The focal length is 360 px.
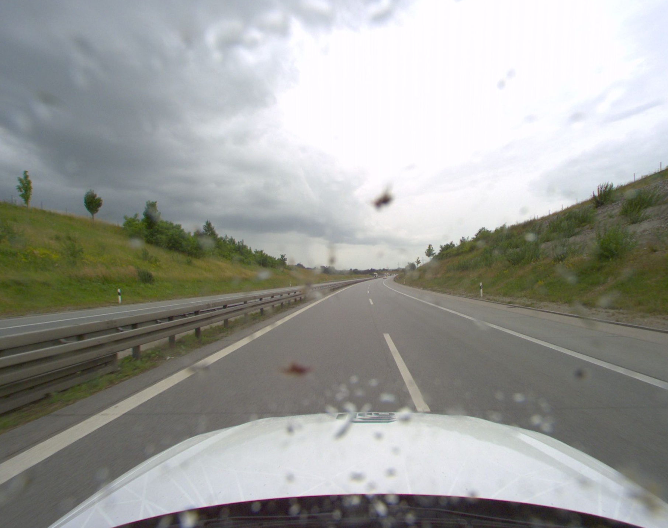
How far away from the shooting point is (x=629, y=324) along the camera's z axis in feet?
34.2

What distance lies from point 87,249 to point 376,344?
141 feet

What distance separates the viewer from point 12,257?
1112 inches

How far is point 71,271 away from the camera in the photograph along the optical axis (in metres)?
29.9

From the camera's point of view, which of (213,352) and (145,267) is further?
(145,267)

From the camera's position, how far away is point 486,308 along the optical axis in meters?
17.1

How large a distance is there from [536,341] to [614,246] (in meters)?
14.3

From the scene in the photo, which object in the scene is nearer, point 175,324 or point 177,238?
point 175,324

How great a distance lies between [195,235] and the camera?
77.8 metres

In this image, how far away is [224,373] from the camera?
5.92m

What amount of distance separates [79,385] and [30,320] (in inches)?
636

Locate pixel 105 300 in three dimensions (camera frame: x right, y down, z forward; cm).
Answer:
(-1698, 275, 2816)

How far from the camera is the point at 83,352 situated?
552 centimetres

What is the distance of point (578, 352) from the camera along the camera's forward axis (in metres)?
6.81

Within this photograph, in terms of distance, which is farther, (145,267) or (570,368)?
(145,267)

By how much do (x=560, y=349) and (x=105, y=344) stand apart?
8476mm

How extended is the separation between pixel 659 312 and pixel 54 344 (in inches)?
620

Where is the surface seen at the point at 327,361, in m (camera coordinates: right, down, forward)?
(-0.09, 1.80, 6.67)

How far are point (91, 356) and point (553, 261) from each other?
26156 millimetres

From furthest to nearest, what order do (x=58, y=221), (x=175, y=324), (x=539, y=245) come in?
(x=58, y=221) → (x=539, y=245) → (x=175, y=324)

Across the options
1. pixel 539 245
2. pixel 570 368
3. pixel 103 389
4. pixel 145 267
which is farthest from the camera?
pixel 145 267

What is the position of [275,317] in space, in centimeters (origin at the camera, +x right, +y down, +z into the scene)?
(-228, 215, 1448)

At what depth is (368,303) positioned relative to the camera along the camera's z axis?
22343 mm
